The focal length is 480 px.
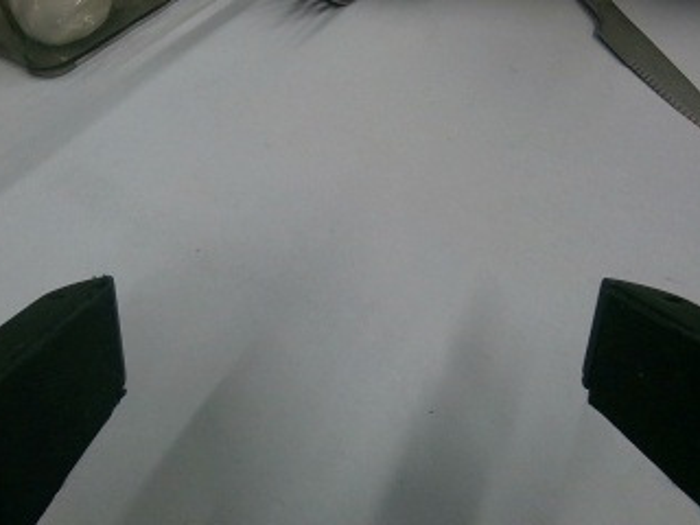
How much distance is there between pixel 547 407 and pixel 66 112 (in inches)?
7.45

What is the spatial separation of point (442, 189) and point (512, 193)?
26 mm

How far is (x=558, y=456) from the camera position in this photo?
0.412 ft

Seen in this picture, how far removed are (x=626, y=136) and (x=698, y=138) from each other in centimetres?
3.2

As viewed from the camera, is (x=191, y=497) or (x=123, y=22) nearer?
(x=191, y=497)

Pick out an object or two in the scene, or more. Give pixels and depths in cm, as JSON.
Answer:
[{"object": "serrated knife", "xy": [670, 82], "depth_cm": 23.0}]

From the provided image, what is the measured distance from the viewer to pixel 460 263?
15.6 centimetres

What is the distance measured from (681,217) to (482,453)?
0.12 meters

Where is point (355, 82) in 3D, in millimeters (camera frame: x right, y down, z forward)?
(2, -76, 202)

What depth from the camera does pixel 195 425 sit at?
115mm

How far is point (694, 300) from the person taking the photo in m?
0.16

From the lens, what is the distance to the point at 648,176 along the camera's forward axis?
0.19m

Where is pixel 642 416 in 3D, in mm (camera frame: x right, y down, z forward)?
(46, 24, 78)

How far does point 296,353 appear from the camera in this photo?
0.13 meters

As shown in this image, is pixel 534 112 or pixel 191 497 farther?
pixel 534 112

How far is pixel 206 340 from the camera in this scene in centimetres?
12.8

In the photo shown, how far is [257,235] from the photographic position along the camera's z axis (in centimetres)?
15.0
